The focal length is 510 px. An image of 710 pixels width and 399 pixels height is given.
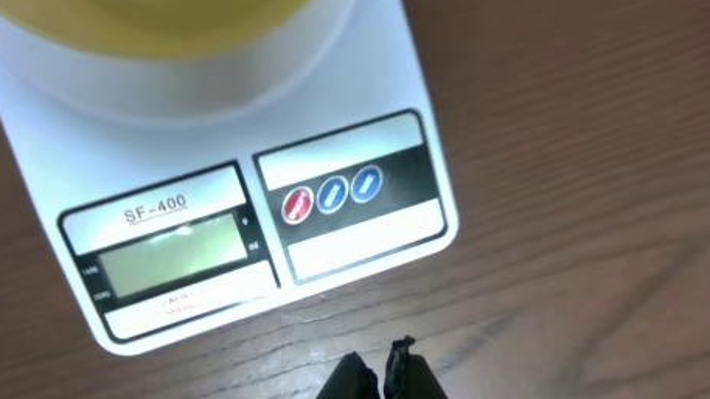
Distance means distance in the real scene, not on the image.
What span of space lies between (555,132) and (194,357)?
190mm

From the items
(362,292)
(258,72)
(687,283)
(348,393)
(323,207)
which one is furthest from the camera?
(687,283)

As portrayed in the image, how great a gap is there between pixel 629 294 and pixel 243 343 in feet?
0.613

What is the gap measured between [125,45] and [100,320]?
0.375 feet

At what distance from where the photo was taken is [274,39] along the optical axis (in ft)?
0.550

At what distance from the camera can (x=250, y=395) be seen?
0.221m

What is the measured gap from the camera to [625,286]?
241mm

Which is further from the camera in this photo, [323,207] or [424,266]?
[424,266]

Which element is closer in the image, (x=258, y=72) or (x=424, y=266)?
(x=258, y=72)

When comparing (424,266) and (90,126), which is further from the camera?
(424,266)

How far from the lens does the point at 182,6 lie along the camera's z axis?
172 millimetres

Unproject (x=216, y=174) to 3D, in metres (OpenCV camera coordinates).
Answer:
(-0.052, -0.009, 0.193)

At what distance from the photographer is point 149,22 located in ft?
0.548

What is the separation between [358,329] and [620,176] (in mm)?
146

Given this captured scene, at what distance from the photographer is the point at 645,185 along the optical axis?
0.785ft

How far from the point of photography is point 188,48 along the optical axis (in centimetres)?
13.0

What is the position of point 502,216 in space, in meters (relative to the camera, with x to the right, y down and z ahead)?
(0.069, 0.008, 0.231)

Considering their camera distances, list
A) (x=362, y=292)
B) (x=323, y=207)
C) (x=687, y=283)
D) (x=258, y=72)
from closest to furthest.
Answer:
(x=258, y=72) < (x=323, y=207) < (x=362, y=292) < (x=687, y=283)

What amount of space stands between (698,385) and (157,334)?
0.870 feet

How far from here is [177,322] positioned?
201mm

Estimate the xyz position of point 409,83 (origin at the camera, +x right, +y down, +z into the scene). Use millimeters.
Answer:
(22, -46, 199)

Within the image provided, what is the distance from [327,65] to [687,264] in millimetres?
205

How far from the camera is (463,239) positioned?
0.229m
